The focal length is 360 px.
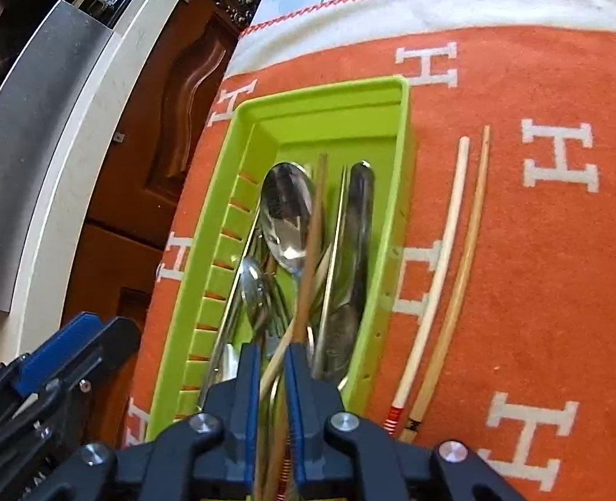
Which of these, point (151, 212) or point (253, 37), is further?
point (151, 212)

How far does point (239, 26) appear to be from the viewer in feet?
1.53

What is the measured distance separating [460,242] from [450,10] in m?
0.19

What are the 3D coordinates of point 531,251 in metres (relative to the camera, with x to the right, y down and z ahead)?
(0.113, 0.000, 0.153)

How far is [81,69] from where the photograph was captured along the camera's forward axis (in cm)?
30.1

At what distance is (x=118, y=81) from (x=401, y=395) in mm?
360

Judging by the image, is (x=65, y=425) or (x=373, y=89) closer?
(x=65, y=425)

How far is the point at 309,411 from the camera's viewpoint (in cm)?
8.1

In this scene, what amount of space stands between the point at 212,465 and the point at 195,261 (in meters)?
0.15

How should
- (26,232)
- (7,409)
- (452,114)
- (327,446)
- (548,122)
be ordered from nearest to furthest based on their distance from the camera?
(327,446)
(7,409)
(548,122)
(452,114)
(26,232)

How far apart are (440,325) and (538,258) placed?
0.201 feet

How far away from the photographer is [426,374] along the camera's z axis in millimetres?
159

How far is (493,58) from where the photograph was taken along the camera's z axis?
187mm

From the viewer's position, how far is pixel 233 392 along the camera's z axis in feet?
0.29

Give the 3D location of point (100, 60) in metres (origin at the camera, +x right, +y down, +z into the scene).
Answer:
(-0.227, -0.220, 0.309)

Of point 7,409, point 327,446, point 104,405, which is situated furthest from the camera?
point 104,405

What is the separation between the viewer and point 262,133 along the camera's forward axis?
23.8 cm

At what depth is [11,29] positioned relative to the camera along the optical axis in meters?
0.37

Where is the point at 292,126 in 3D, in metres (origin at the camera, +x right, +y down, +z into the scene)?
(-0.009, -0.083, 0.227)

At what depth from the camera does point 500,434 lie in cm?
13.4

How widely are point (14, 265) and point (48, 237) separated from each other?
67 mm

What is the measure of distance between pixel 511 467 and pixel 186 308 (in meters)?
0.20

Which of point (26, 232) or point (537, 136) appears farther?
point (26, 232)
